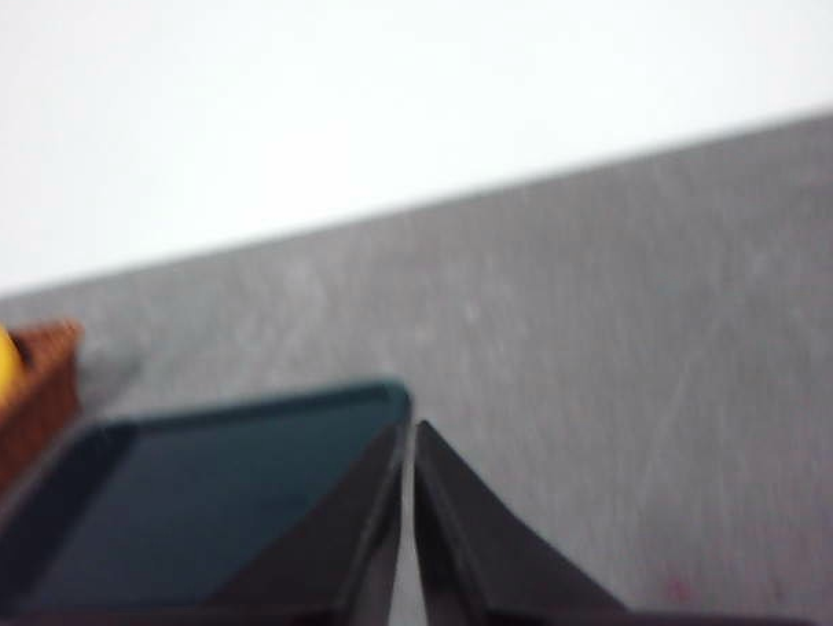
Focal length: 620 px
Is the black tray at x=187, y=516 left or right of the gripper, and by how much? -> left 0.129 m
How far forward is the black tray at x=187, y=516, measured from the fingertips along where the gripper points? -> 0.193 m
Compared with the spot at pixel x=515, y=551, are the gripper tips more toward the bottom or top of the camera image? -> top
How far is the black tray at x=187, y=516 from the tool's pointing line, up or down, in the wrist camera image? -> down 0.185 m
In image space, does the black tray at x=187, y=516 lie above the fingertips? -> no
